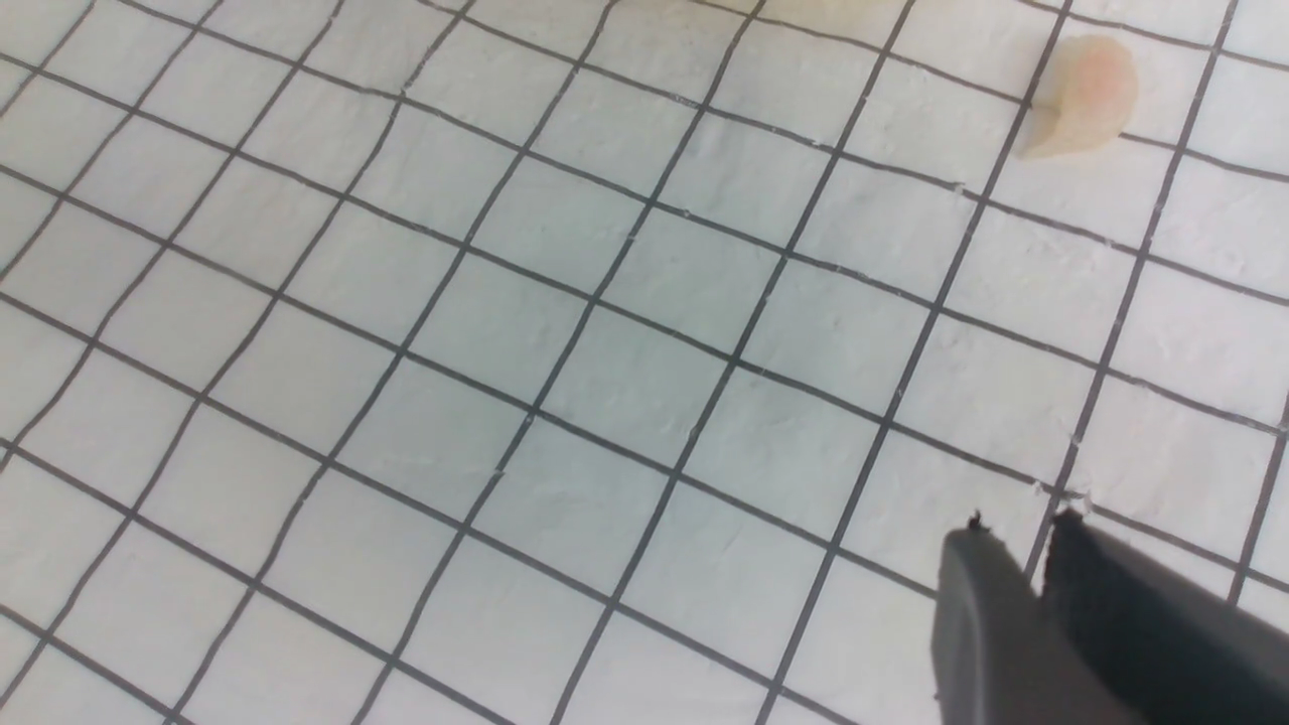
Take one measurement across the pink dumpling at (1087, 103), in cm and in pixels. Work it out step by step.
Physical size ~ 3.0 cm
Edge pixels: (1037, 88), (1130, 117)
Apparent size = sqrt((1130 - 1037)**2 + (117 - 88)**2) = 97 px
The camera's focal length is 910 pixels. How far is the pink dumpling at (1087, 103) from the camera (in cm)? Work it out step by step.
Distance = focal length * physical size / apparent size = 910 * 3.0 / 97 = 28.1 cm
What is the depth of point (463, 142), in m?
0.319
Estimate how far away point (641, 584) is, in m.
0.256
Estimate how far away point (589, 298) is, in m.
0.291
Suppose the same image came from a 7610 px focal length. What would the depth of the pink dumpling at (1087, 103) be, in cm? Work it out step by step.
Distance = focal length * physical size / apparent size = 7610 * 3.0 / 97 = 235.4 cm
